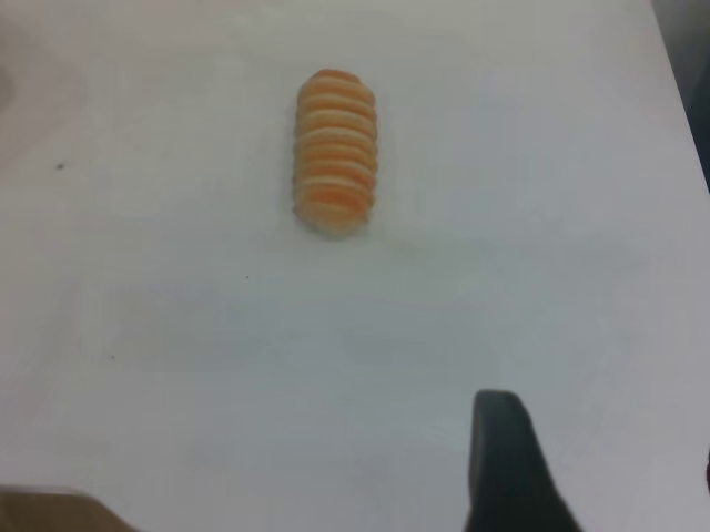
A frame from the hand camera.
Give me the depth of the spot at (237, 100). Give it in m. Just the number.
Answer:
0.569
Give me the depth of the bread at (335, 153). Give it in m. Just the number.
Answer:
0.489
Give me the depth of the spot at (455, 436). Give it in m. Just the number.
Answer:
0.432
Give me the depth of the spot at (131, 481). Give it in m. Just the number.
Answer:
0.411
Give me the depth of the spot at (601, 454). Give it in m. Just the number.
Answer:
0.430
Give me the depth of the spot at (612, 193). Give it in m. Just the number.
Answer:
0.535
